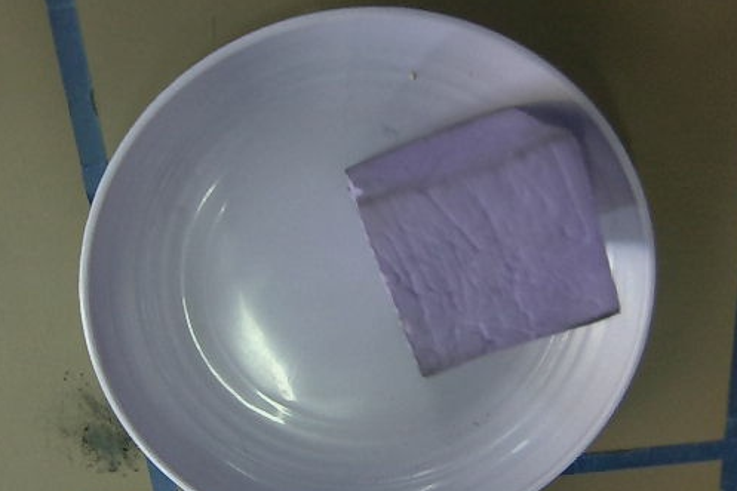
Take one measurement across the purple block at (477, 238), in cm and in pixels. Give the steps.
Real span ~ 7.2 cm
Edge pixels: (381, 270), (591, 201)
Span in the image = sqrt((591 - 381)**2 + (270 - 201)**2) = 221 px
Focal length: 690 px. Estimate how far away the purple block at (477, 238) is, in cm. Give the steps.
Depth = focal length * real span / span in the image = 690 * 7.2 / 221 = 22.5 cm
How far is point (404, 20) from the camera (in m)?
0.239
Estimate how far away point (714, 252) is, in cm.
28.8
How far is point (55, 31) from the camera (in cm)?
26.7
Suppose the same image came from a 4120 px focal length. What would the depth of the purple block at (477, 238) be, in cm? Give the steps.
Depth = focal length * real span / span in the image = 4120 * 7.2 / 221 = 134.2 cm
